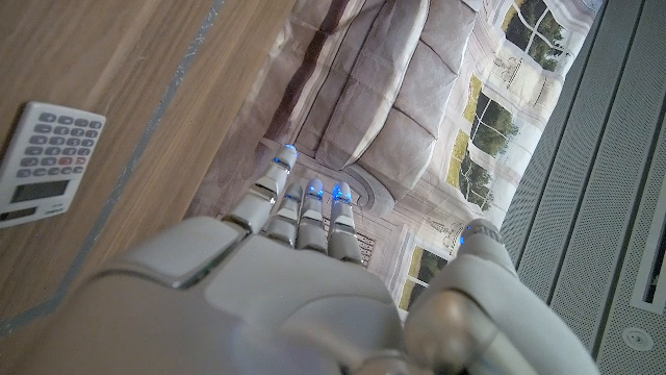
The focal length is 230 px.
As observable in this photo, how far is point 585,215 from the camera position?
1.15 meters

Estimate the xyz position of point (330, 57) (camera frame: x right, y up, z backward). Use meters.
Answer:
(-0.016, 0.300, -0.545)

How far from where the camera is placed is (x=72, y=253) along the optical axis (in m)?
0.24

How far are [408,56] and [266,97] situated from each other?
1.170 ft

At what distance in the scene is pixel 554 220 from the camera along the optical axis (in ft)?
4.09

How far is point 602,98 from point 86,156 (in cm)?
208.7

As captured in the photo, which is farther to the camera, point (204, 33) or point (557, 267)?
point (557, 267)

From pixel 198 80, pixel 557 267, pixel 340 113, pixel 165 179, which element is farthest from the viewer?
pixel 557 267

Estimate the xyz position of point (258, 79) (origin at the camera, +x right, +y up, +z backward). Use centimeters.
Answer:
(-18.2, 24.7, -53.4)

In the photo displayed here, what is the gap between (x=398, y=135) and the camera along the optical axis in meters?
0.56

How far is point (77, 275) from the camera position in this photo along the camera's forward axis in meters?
0.26

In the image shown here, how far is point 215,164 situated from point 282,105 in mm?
193

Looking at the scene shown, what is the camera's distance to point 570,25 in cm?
77.6

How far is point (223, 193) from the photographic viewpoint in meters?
0.53

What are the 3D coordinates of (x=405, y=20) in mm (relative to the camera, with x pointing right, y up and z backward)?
(170, 404, -577)

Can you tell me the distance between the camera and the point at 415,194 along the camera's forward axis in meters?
0.61

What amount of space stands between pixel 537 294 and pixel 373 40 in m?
1.37

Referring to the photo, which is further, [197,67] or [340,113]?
[340,113]

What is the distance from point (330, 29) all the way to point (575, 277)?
4.705 feet

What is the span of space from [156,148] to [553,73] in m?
1.10

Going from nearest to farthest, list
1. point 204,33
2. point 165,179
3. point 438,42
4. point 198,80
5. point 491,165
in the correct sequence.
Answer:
point 204,33 < point 198,80 < point 165,179 < point 438,42 < point 491,165

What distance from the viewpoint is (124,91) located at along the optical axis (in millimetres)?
207

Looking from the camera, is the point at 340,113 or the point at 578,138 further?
the point at 578,138
